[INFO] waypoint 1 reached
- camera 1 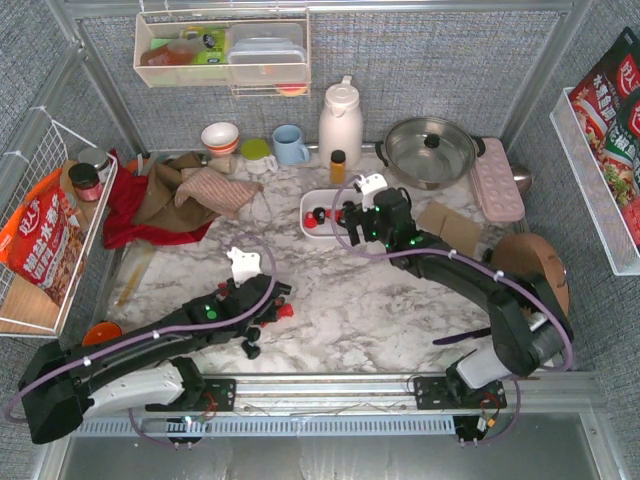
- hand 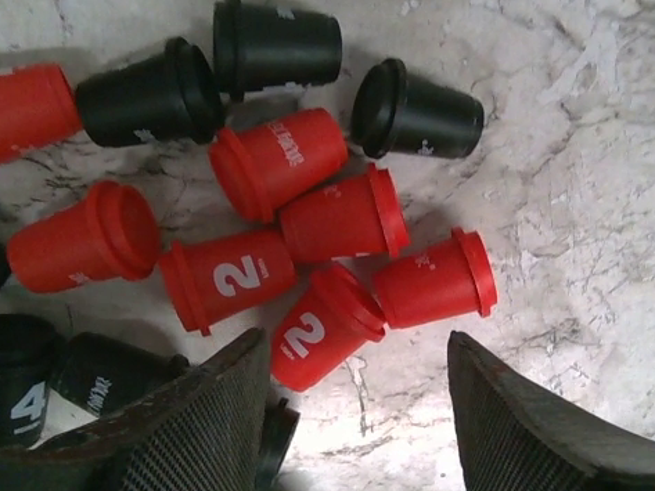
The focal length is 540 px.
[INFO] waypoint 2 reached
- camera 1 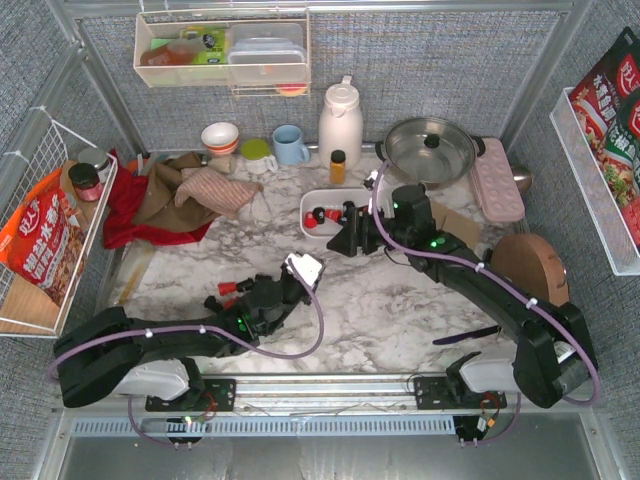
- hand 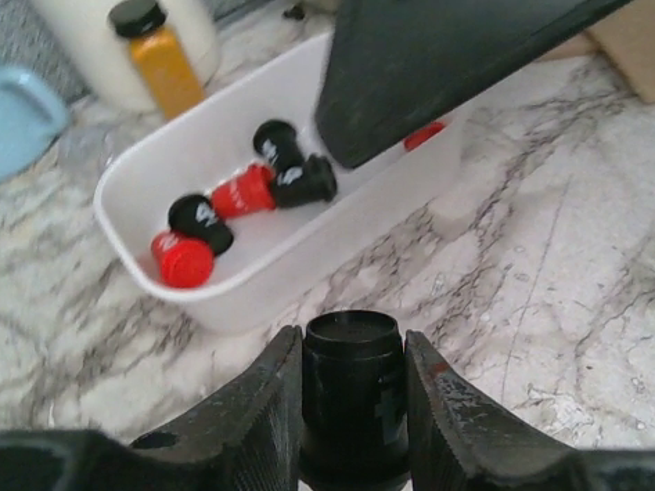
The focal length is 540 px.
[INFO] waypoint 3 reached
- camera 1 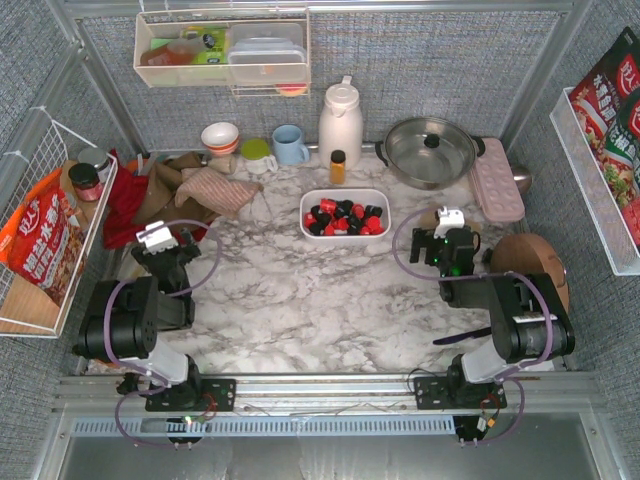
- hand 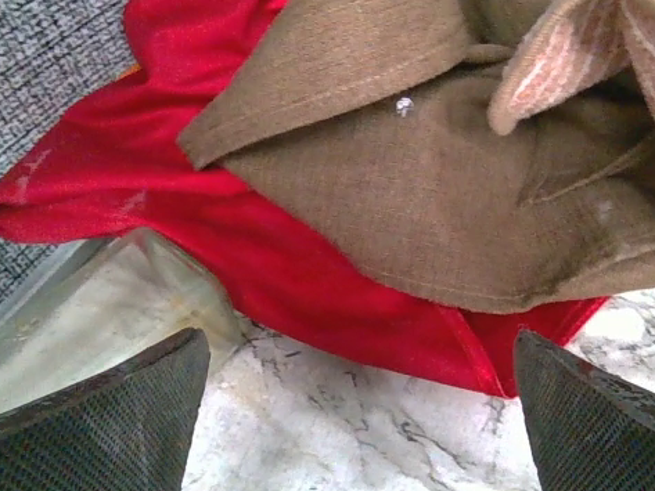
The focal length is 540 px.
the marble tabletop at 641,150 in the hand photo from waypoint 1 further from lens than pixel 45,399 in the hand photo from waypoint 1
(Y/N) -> Y
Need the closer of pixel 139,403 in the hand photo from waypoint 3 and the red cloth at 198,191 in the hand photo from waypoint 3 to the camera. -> Pixel 139,403 in the hand photo from waypoint 3
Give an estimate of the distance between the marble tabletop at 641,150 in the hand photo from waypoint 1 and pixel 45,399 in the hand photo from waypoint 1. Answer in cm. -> 26.2 cm
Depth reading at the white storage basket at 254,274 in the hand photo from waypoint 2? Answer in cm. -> 29.8 cm
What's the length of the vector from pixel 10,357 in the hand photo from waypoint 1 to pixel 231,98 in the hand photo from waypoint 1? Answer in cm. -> 11.4 cm
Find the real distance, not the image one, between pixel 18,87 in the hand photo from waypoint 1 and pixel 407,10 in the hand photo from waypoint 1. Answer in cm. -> 14.3 cm
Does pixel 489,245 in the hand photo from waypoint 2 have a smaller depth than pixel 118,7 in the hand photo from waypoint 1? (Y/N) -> N
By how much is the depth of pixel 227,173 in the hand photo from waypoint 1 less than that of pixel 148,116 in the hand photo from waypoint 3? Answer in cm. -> 12.9 cm
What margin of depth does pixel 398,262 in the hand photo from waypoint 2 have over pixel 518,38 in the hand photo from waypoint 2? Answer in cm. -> 26.1 cm
